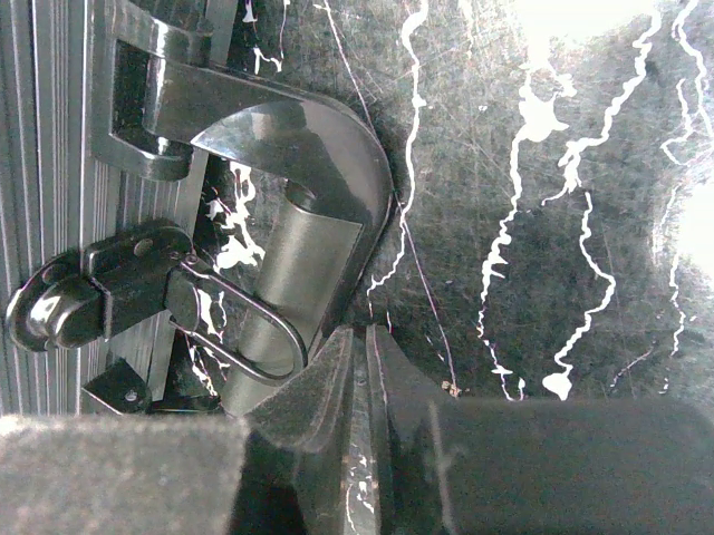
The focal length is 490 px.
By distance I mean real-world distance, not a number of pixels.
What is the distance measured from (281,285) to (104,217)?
4.8 centimetres

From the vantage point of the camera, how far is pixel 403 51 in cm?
11.6

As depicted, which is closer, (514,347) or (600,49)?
(600,49)

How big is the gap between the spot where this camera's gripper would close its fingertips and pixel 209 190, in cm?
6.7

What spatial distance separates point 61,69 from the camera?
0.304 feet

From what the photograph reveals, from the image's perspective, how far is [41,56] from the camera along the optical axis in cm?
8.8

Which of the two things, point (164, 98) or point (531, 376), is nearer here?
point (164, 98)

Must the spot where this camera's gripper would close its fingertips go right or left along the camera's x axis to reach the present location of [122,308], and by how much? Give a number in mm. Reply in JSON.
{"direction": "left", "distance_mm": 58}

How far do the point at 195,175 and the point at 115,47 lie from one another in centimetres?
5.5

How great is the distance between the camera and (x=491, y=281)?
0.127 metres

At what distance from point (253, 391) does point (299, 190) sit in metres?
0.075

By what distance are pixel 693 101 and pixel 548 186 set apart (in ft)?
0.103

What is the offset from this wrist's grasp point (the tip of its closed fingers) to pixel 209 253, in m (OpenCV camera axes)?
(-0.049, -0.024, 0.029)

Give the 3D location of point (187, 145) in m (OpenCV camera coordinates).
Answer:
(-0.038, -0.027, 0.109)

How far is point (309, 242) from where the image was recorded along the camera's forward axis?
12.5 cm

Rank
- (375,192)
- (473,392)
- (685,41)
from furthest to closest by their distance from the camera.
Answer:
(473,392) > (375,192) > (685,41)

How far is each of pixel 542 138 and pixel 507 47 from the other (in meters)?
0.021

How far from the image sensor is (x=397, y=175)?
12.9cm

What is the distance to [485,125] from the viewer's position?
11.3cm

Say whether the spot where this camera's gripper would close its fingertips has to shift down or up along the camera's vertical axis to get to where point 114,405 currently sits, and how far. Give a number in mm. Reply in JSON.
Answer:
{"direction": "down", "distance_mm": 25}

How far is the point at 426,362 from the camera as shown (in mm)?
148

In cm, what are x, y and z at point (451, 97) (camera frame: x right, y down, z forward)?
(2.2, -4.0, 11.5)

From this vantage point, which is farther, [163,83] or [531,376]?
[531,376]

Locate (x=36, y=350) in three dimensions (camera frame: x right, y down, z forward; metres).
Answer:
(-0.084, 0.022, 0.127)

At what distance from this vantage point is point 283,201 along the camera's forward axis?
0.122 metres

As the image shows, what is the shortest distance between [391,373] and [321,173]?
0.158ft

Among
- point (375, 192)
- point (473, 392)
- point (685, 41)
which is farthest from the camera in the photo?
point (473, 392)
